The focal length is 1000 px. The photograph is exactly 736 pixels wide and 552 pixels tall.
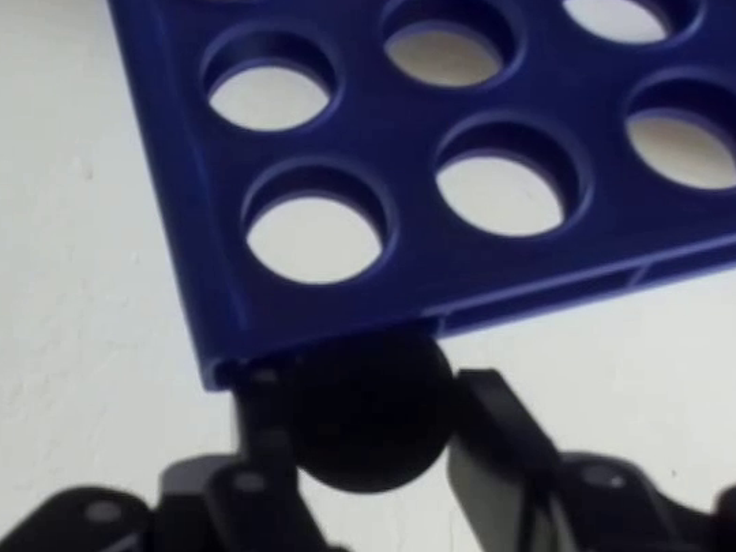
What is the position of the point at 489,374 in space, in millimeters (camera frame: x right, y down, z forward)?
(19, 16, 167)

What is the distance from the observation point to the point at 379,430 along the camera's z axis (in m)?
0.168

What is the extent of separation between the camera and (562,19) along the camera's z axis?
20.1cm

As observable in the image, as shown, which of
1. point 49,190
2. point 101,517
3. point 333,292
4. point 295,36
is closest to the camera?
point 101,517

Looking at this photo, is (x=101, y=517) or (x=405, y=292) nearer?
(x=101, y=517)

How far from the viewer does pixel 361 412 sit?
0.549 ft

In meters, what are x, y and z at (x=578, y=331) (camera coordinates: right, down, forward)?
(0.113, 0.031, 0.580)

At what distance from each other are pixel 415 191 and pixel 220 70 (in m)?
0.046

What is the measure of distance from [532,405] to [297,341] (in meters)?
0.373

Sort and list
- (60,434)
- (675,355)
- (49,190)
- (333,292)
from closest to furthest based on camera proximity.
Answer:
(333,292)
(60,434)
(49,190)
(675,355)

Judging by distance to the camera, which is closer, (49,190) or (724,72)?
(724,72)

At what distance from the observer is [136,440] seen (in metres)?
0.349

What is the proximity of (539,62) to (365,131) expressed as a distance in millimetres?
36

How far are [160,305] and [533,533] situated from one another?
26.4 centimetres

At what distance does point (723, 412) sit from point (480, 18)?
0.507m

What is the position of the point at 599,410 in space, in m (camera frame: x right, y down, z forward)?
(0.120, 0.073, 0.562)

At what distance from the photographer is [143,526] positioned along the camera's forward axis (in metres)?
0.114

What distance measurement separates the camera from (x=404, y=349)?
0.171 meters

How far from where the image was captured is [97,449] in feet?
1.107

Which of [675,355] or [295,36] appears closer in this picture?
[295,36]

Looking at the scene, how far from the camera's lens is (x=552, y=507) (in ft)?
0.421

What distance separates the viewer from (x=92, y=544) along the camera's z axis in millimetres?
107

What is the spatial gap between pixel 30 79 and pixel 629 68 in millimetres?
258
